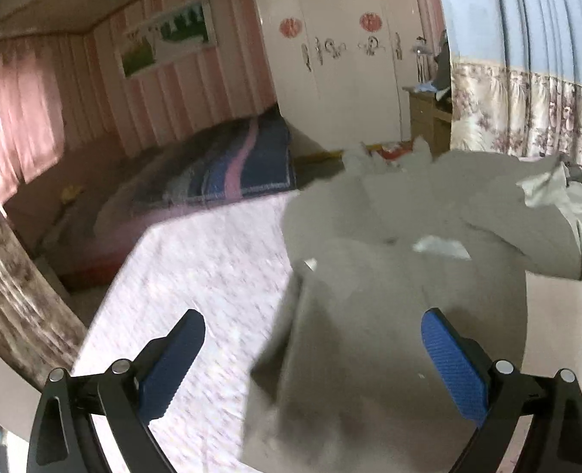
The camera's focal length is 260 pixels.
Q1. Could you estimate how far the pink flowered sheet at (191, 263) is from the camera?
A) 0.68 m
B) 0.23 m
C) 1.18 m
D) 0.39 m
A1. D

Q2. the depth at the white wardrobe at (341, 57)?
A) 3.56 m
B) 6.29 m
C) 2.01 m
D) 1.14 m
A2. C

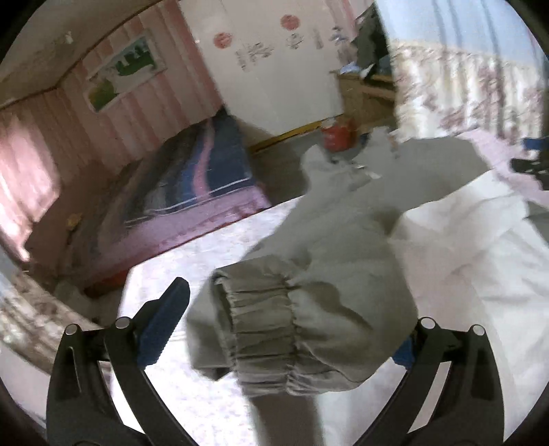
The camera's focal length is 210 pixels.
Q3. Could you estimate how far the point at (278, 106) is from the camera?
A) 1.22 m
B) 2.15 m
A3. B

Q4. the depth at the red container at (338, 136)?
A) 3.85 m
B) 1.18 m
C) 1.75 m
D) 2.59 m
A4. C

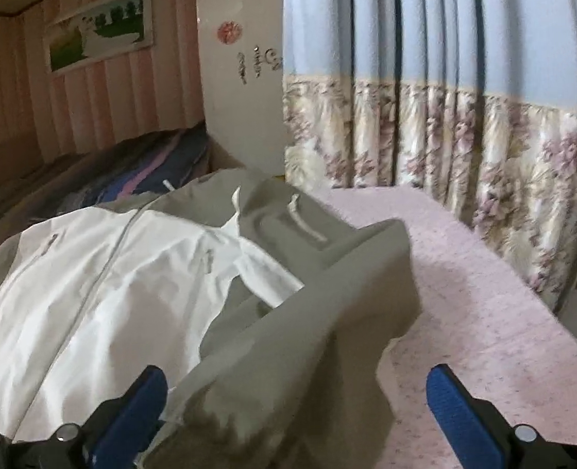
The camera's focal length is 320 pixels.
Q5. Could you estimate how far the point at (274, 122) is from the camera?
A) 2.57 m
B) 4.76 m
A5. A

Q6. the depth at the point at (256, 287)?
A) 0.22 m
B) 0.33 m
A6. B

